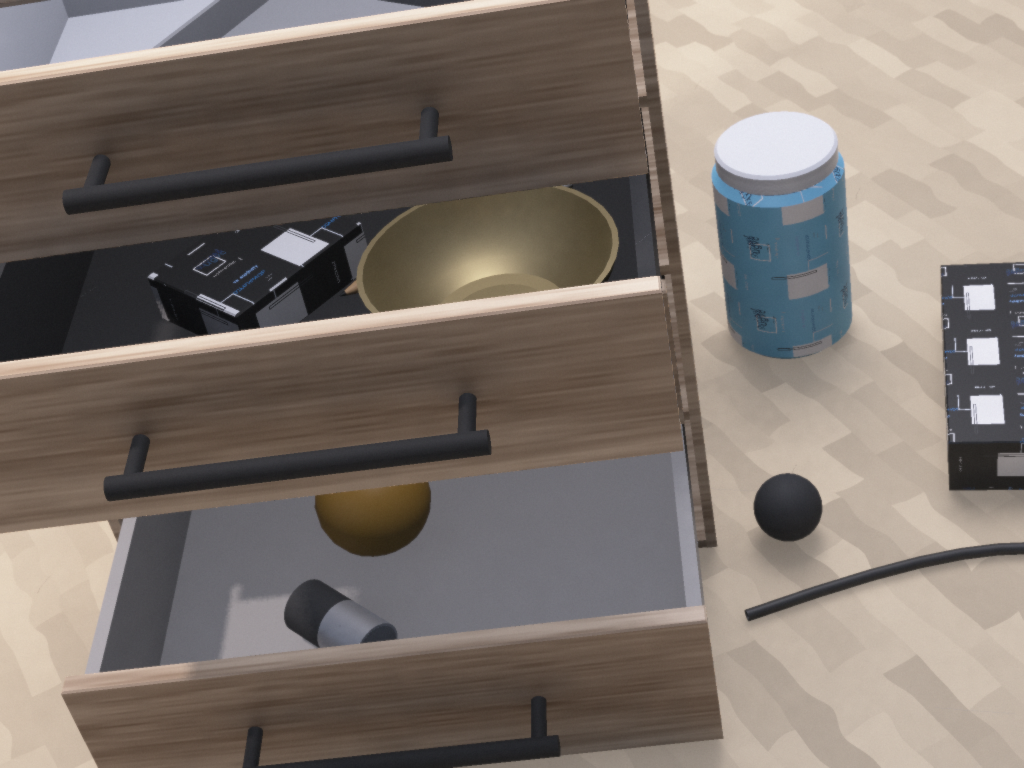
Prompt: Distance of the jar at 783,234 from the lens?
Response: 107.9 centimetres

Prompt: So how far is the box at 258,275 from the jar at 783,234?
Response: 35.2 centimetres

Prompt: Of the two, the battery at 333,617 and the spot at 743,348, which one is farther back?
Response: The spot at 743,348

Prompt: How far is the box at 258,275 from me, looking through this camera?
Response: 89.7 centimetres

